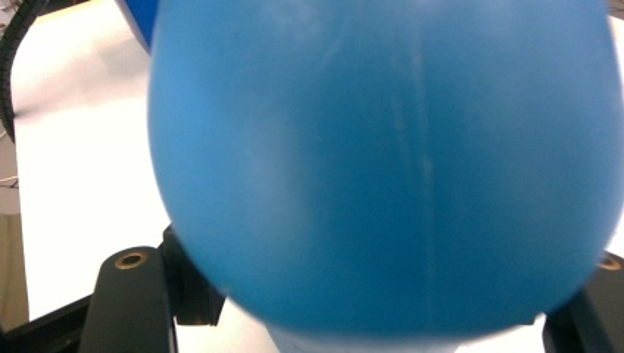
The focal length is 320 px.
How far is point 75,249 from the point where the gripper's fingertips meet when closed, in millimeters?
194

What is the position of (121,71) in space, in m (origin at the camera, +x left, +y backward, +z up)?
(0.200, -0.335, 0.111)

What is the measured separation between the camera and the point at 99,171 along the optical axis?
0.816 ft

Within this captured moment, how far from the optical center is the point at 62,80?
1.096 ft

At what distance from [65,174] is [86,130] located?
50 millimetres

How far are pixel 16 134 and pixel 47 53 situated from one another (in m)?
0.145

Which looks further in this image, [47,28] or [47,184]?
[47,28]

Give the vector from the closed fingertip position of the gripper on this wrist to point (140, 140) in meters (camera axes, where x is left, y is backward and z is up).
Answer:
(0.152, -0.154, 0.036)

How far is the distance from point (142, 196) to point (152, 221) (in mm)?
25

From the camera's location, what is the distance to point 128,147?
262mm

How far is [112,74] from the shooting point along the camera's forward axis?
332mm

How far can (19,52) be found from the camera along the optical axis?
381 millimetres

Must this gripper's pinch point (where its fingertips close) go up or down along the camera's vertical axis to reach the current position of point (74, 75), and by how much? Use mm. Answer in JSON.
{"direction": "up", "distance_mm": 113}

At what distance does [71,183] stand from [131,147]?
50 mm

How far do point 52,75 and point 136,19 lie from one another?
13.6cm

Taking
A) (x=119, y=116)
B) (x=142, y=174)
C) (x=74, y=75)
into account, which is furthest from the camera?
(x=74, y=75)

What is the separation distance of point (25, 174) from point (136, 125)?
90 mm

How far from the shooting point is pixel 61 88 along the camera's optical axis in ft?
1.063

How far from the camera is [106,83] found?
1.060ft

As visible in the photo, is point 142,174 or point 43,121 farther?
point 43,121

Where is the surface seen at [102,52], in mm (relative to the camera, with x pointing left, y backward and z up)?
(239, -363, 142)

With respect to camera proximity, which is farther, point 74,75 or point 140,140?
point 74,75

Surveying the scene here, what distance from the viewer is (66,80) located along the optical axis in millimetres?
333

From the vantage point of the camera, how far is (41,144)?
0.899ft

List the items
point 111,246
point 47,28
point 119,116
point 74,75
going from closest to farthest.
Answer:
1. point 111,246
2. point 119,116
3. point 74,75
4. point 47,28

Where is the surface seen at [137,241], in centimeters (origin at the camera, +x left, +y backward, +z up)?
(11.3, -20.7, -4.3)
